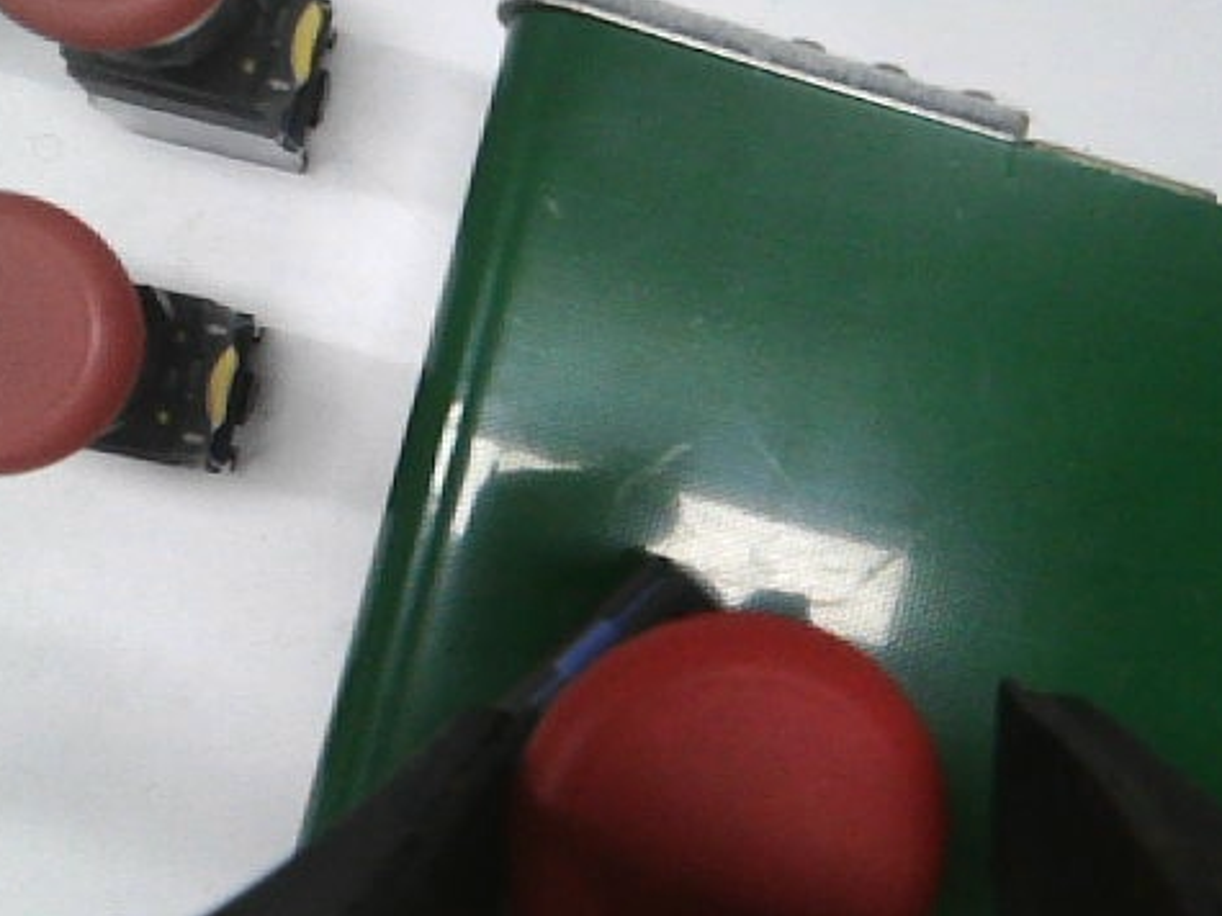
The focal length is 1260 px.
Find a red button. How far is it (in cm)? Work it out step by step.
Position in the image: (39, 310)
Endpoints: (43, 204), (43, 464)
Size in pixels = 464 - 204 = 260 px
True size ~ 3.5 cm
Distance from the camera = focal length * true size / size in pixels = 1260 * 3.5 / 260 = 17.0 cm
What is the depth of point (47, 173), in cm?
24.3
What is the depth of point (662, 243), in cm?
19.0
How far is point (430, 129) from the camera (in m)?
0.25
